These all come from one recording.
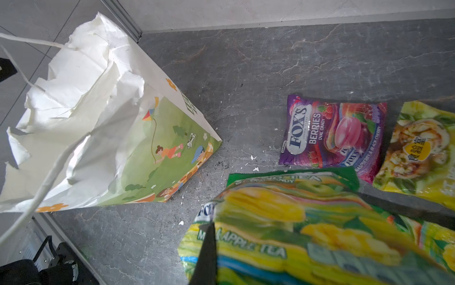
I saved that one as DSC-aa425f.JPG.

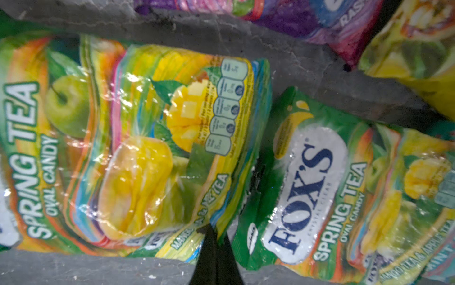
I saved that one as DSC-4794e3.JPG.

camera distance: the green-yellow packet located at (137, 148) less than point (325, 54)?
Yes.

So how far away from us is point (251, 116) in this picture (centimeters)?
7.6 centimetres.

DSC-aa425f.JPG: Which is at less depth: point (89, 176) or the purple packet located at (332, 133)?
Point (89, 176).

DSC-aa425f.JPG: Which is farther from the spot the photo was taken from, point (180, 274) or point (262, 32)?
Point (262, 32).

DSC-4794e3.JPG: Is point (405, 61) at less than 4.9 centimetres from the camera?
No.

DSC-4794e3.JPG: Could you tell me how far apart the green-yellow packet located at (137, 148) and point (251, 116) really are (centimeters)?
5.4 centimetres.

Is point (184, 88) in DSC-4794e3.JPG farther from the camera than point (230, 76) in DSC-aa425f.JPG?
No.

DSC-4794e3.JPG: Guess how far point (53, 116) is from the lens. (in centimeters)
6.5 centimetres.

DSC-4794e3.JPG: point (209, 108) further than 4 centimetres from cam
Yes.

